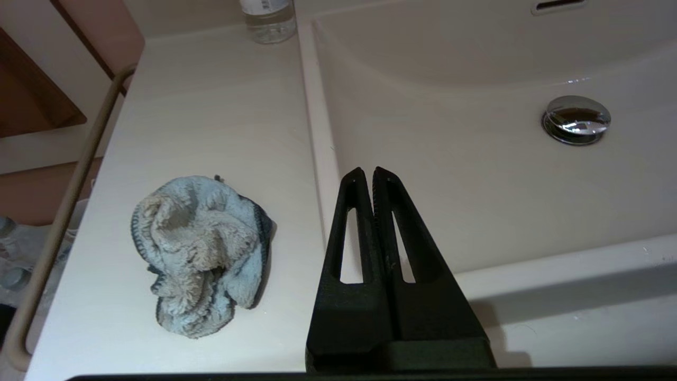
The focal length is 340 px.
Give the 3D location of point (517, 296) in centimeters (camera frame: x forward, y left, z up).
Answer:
(18.2, -9.4, -5.3)

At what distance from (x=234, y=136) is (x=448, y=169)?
9.01 inches

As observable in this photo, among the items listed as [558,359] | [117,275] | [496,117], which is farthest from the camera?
[496,117]

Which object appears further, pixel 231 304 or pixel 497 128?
pixel 497 128

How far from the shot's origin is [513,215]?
0.293 meters

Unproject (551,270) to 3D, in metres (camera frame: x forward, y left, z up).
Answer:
(0.179, -0.111, -0.039)

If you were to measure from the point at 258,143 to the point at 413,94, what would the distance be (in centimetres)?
19.4

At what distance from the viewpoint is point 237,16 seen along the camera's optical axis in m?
0.547

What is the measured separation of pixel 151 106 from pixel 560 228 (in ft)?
1.541

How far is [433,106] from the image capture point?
39.9 centimetres

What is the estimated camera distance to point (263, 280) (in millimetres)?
258

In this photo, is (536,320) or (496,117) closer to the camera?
(536,320)

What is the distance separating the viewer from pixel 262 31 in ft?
1.632

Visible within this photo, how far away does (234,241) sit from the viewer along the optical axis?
9.58 inches

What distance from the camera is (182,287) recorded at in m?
0.225

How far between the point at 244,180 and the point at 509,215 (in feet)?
0.793

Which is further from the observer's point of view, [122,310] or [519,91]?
[519,91]

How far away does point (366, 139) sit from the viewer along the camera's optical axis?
0.354m

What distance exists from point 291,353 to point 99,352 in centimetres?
13.8

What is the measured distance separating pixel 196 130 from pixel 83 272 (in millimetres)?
183

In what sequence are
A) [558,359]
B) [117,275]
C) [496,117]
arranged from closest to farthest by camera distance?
1. [558,359]
2. [117,275]
3. [496,117]

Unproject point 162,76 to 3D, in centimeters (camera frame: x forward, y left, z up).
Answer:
(47.8, 24.9, 16.8)

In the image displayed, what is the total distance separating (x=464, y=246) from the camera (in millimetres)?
277
